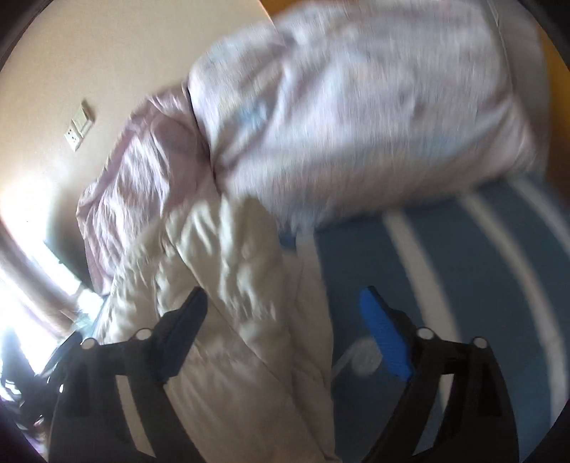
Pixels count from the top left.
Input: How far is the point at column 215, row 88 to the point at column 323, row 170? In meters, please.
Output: 0.22
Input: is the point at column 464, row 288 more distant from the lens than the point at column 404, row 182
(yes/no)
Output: No.
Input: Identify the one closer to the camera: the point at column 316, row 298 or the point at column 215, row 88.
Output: point at column 316, row 298
